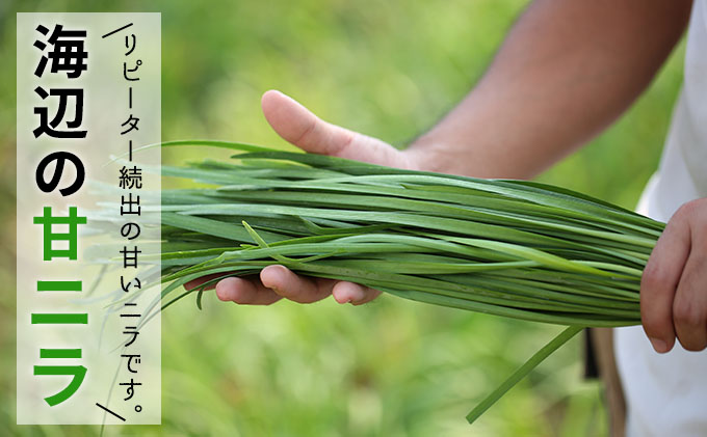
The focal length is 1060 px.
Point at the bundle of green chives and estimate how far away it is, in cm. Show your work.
Position in the image: (411, 237)
Opposite edges: (165, 203), (639, 270)
Apparent size = √((639 - 165)² + (270 - 203)²) = 479 px
Actual size ≈ 31.0 cm
Distance from the camera = focal length × actual size / apparent size = 1060 × 31.0 / 479 = 68.6 cm
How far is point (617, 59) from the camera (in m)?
0.833
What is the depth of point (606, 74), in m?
0.835
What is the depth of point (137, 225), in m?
0.746
